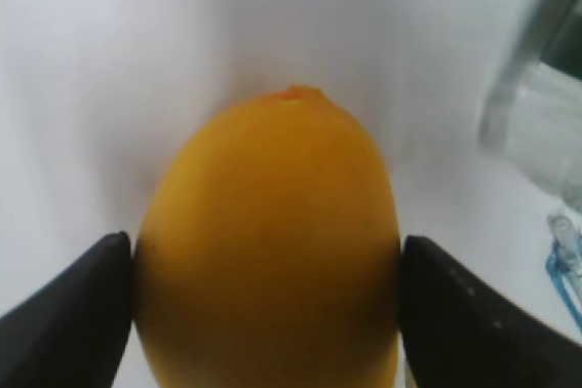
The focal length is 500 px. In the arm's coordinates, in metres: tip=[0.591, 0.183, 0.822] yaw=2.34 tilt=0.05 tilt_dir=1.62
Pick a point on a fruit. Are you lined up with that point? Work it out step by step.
Fruit: at (268, 253)
Spot straight below the gripper: (264, 288)
Offset right in the image ≈ 0.000 m
Offset up in the image ≈ 0.020 m
Image right, in the arm's axes = (cos(yaw), sin(yaw)) = (cos(2.34), sin(2.34)) = (-0.696, 0.718)
Image up, in the arm's axes = (-sin(yaw), cos(yaw)) = (-0.718, -0.696)
Move = offset right × image right + offset up × image up = 0.000 × (-0.696, 0.718) + 0.020 × (-0.718, -0.696) = (-0.014, -0.014) m
Goal = tip + move = (0.591, 0.183) + (-0.014, -0.014) = (0.577, 0.169) m
Distance to move = √((-0.014)² + (-0.014)²) = 0.01980 m
Lined up (within 0.02 m)? 0.01980 < 0.02, so yes
